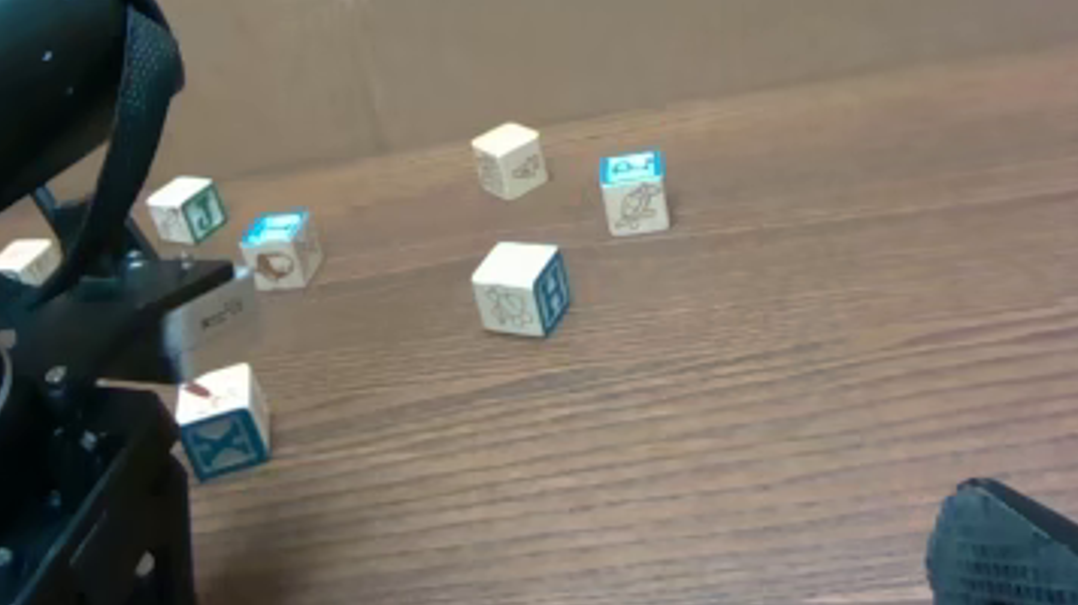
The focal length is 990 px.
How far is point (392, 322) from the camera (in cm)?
47.3
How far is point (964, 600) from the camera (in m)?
0.09
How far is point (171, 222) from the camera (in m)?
0.60
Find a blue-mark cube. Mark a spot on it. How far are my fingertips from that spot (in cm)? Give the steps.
Where the fingertips would meet: pixel (462, 526), depth ~ 9.5 cm
Blue-mark cube: pixel (219, 400), depth ~ 39.5 cm
Ahead = object depth - fingertip depth = 39.5 - 9.5 = 30.0 cm
Right of the fingertips ~ -9.8 cm
Down from the fingertips ~ 6.0 cm
Distance = sqrt(ahead**2 + right**2 + down**2) = sqrt(30.0**2 + (-9.8)**2 + 6.0**2) = 32.1 cm
